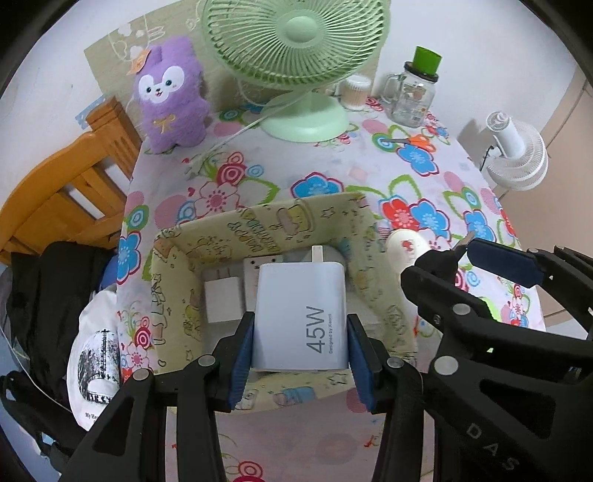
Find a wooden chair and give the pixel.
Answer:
[74,178]

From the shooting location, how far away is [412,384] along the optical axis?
0.062 metres

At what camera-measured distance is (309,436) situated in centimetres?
19.9

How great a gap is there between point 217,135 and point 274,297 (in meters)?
0.392

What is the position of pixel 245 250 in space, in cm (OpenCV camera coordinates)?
(-5.5, -0.9, 23.1)

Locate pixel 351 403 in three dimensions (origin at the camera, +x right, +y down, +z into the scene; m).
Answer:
(0.059, 0.162, 0.214)

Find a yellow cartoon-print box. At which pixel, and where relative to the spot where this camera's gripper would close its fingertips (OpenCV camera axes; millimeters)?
[259,222], offset (-35, -68, 70)

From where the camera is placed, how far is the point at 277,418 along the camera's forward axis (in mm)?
207

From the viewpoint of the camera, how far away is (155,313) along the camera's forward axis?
15.2 centimetres

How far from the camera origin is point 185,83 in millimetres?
259

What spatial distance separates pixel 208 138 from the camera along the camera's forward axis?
367 millimetres

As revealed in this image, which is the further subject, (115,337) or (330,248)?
(115,337)

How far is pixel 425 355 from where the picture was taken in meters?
0.232

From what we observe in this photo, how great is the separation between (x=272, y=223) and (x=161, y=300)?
0.393ft

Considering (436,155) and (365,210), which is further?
(436,155)

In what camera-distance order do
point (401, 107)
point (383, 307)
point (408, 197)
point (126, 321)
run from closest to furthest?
point (383, 307) → point (126, 321) → point (408, 197) → point (401, 107)

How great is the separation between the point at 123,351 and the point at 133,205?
9.44 inches

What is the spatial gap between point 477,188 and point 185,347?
0.538 meters

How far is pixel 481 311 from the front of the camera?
0.061 metres

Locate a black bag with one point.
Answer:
(51, 289)
